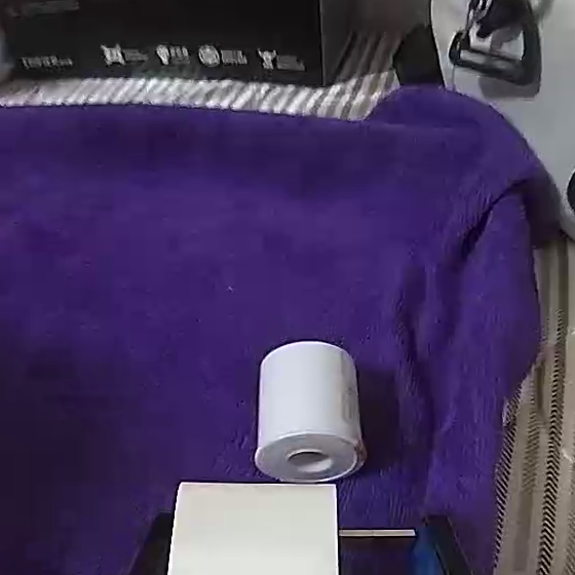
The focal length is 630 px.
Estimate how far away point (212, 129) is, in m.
0.247
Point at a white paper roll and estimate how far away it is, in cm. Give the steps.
Location: (309, 439)
Edges: (258, 412), (358, 412)
Size in the image = 358 - 258 = 100 px
Actual size ~ 2.7 cm
Distance = focal length * actual size / size in the image = 630 * 2.7 / 100 = 17.0 cm
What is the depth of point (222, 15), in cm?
29.9
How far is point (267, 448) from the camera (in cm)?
16.7
